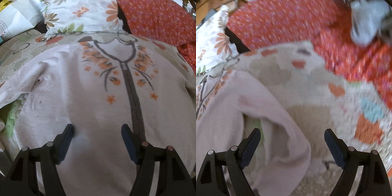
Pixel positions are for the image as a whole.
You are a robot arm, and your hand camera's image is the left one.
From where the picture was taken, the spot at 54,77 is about 191 mm away.
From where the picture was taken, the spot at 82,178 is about 86 mm away.
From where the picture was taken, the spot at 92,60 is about 233 mm away.
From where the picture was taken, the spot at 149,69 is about 217 mm away.
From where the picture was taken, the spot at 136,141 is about 76 mm away.
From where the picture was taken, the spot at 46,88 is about 170 mm away.
